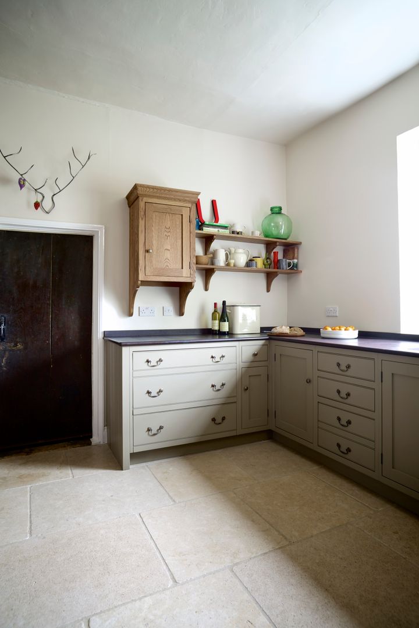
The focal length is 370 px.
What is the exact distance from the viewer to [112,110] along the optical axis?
3.09m

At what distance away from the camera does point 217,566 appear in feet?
5.05

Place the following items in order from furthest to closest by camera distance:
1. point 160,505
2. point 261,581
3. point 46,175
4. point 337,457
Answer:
point 46,175, point 337,457, point 160,505, point 261,581

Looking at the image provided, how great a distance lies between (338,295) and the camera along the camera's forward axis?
3254mm

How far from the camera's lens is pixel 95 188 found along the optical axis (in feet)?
9.95

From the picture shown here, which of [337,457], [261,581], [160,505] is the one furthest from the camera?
[337,457]

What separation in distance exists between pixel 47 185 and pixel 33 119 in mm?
504

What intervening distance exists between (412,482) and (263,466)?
3.14ft

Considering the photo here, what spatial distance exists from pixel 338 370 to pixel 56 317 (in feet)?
7.15

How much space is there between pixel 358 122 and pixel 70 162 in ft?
7.86

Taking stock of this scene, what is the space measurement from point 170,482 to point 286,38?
2915 millimetres

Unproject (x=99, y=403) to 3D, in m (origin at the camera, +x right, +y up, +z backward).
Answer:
(-0.92, -0.75, -3.05)

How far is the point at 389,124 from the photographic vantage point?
9.14ft

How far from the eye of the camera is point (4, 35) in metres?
2.29

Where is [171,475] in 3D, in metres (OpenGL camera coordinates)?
(-0.25, -1.06, -2.41)

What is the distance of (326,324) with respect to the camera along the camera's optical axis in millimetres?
3396

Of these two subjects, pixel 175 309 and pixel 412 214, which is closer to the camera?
pixel 412 214

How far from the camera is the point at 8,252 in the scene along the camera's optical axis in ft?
9.15

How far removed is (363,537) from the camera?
174cm

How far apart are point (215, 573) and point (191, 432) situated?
1258 millimetres

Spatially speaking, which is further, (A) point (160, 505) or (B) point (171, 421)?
(B) point (171, 421)

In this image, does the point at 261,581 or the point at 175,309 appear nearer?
the point at 261,581

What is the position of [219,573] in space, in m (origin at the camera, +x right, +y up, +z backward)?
(0.04, -1.06, -1.49)
